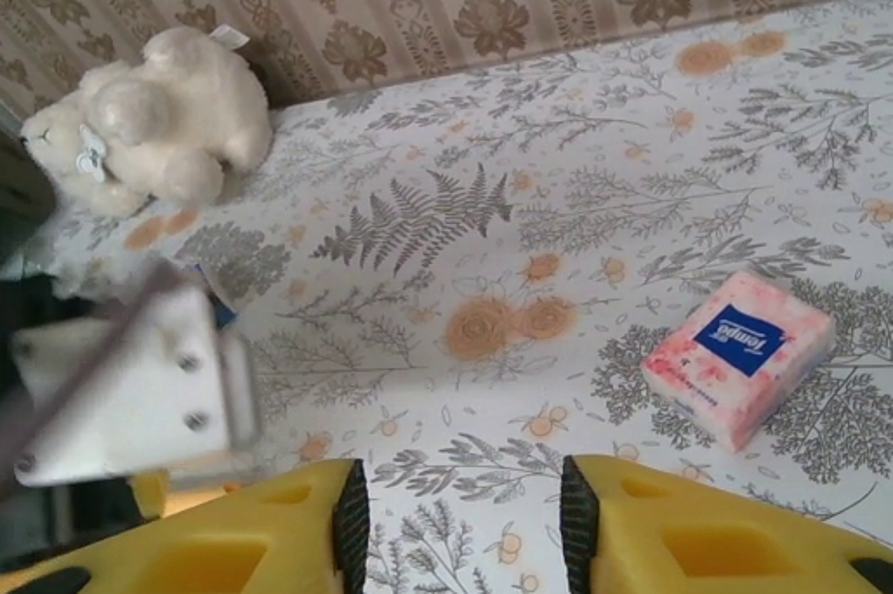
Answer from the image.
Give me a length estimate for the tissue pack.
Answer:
78 millimetres
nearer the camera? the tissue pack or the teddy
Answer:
the tissue pack
